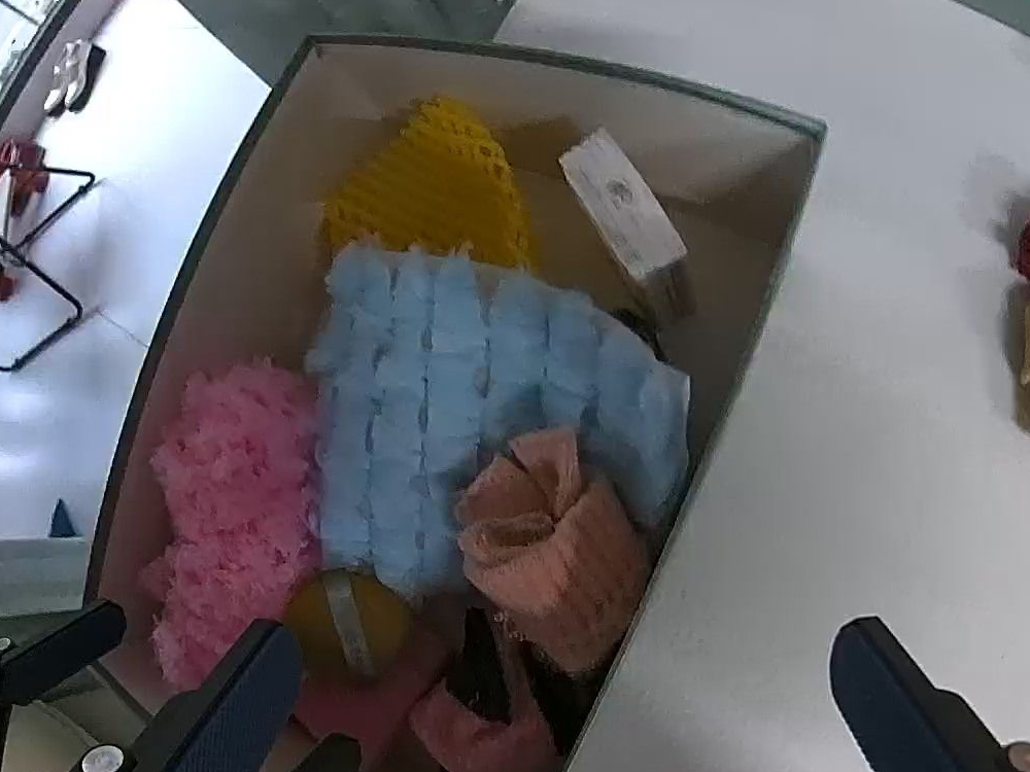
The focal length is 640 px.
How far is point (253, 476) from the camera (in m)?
0.212
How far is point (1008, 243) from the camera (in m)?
0.227
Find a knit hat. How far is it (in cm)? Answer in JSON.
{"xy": [548, 542], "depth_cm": 18.3}
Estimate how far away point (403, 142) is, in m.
0.235
